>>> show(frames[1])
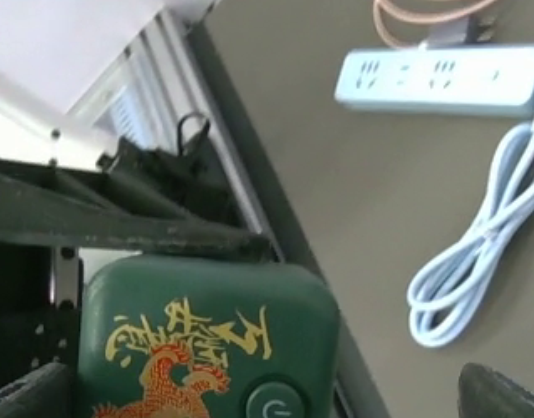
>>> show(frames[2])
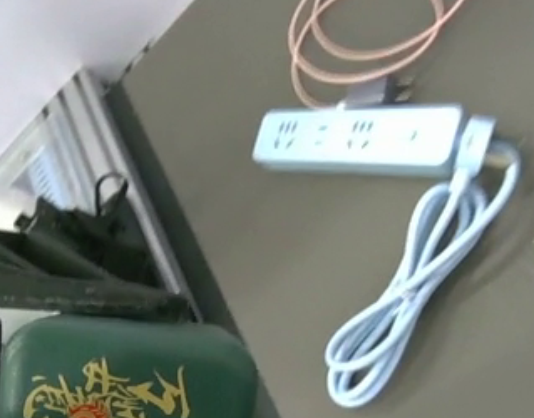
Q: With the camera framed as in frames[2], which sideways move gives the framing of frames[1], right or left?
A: left
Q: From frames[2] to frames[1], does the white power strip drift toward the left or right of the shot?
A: right
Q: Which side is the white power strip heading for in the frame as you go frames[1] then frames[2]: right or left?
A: left
